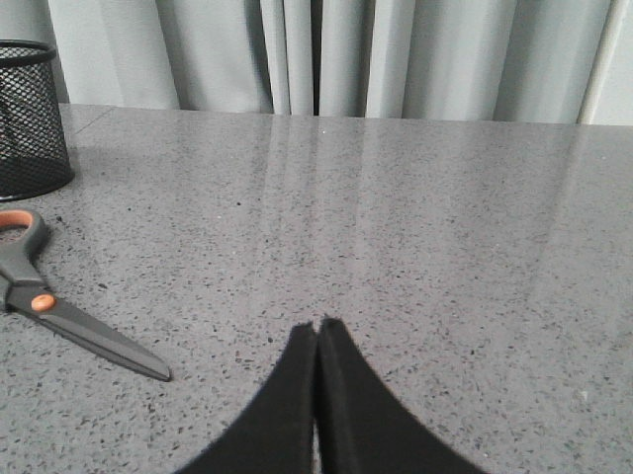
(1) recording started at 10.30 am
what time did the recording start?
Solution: it started at 10.30 am.
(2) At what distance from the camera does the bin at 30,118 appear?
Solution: Roughly 33.9 cm from the viewpoint.
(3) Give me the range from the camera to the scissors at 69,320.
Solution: The depth is 22.8 cm.
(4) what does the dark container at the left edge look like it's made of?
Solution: it looks like black metal mesh.
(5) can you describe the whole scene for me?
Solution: a speckled grey surface takes up most of the view, with pale vertical panels or folds behind it. on the left there's a pair of scissors with an orange pivot, and a black mesh container sits behind them. a dark pointed shape, probably part of the gripper, pokes up from the bottom edge.
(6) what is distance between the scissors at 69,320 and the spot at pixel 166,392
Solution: roughly 6.6 cm
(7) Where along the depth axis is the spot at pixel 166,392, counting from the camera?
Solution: 19.9 cm from the camera.
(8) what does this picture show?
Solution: it shows a speckled countertop with scissors and a black mesh holder on the left, and a dark pointed shape at the bottom.
